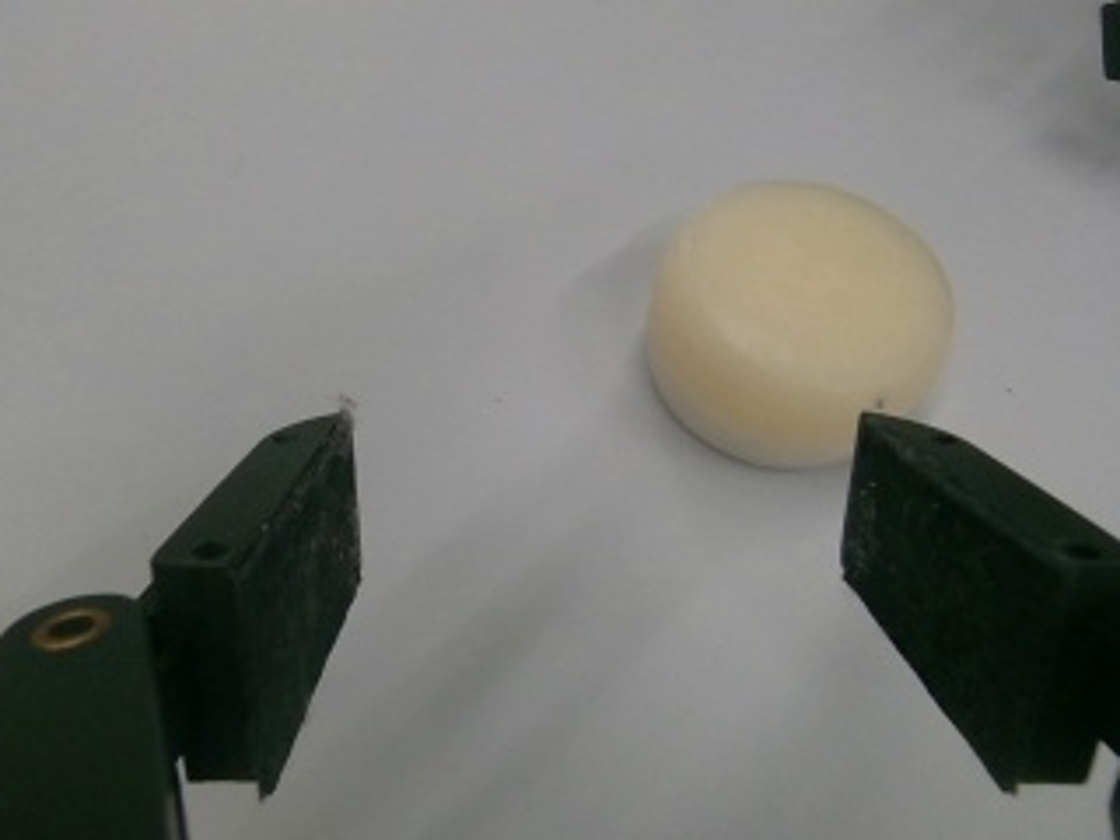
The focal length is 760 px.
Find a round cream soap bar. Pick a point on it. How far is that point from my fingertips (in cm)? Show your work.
Where the fingertips would meet: pixel (586, 470), depth ≈ 11.4 cm
Round cream soap bar: pixel (803, 306), depth ≈ 16.0 cm
Ahead = object depth - fingertip depth = 16.0 - 11.4 = 4.6 cm
Right of the fingertips ≈ 5.0 cm
Down from the fingertips ≈ -3.2 cm
Total distance = sqrt(ahead^2 + right^2 + down^2) = sqrt(4.6^2 + 5.0^2 + (-3.2)^2) = 7.5 cm
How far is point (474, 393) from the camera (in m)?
0.187
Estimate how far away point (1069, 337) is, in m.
0.206
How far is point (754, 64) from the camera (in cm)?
26.4
